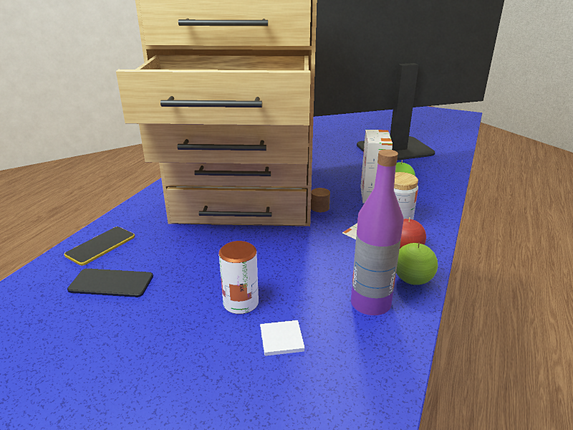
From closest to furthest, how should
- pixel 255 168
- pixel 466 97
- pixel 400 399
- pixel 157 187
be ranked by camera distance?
pixel 400 399 < pixel 255 168 < pixel 157 187 < pixel 466 97

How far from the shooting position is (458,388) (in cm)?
164.5

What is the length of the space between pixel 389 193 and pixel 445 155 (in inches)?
33.19

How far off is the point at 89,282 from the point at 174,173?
0.296 meters

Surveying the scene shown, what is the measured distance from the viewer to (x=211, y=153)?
907 mm

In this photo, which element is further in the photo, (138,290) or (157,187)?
(157,187)

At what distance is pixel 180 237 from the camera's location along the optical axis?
1075 mm

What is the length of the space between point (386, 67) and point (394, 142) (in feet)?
0.783

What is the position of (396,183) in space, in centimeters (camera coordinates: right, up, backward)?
(24.8, 7.0, -104.7)

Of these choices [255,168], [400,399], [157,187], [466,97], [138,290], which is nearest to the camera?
[400,399]

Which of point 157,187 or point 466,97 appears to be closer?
point 157,187

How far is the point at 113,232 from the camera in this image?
1.078 m

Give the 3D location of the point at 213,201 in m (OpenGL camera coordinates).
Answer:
(-0.169, 0.031, -1.081)

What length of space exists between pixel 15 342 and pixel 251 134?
54.9 cm

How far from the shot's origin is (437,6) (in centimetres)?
134.8

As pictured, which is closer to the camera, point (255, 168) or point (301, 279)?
point (301, 279)

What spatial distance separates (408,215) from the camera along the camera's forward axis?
1080 millimetres

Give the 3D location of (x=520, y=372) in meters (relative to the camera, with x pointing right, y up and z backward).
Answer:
(0.860, -0.578, -1.709)

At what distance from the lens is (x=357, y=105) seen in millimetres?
1427

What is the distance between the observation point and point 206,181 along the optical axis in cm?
105.6

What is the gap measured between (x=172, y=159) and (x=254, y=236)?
10.75 inches

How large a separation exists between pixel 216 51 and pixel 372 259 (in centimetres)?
66.6

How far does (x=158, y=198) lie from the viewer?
48.91 inches
